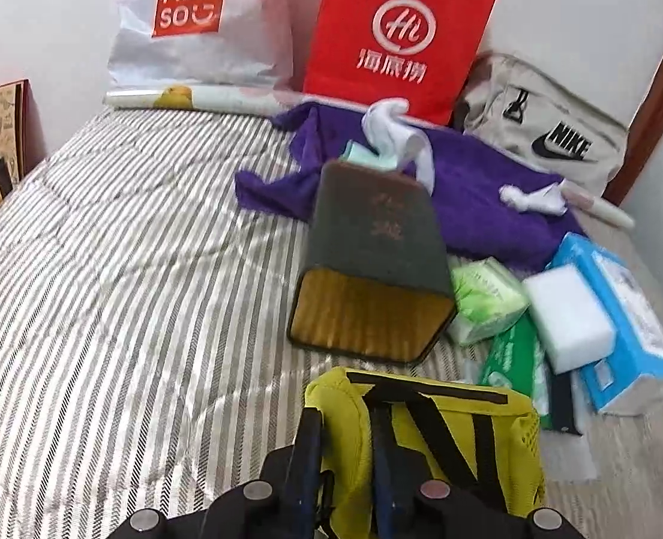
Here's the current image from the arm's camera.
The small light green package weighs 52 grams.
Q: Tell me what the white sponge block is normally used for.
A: It is normally used for wiping and cleaning surfaces.
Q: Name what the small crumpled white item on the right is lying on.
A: On the purple cloth
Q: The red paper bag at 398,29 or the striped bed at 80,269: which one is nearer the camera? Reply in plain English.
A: Should be the striped bed.
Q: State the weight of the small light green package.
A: The small light green package weighs 52 grams.
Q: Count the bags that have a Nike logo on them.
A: There is one bag with a Nike logo.
